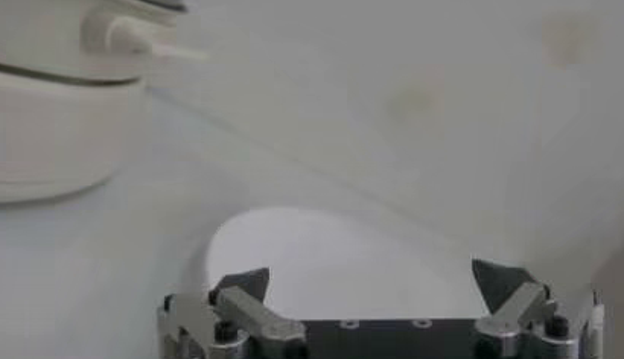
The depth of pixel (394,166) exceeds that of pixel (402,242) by 10.0 centimetres.
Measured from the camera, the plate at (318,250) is 44.1 centimetres away.
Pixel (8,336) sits 24.2 centimetres from the camera.
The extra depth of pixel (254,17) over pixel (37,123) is 35.5 centimetres.
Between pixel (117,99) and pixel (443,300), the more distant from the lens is pixel (443,300).
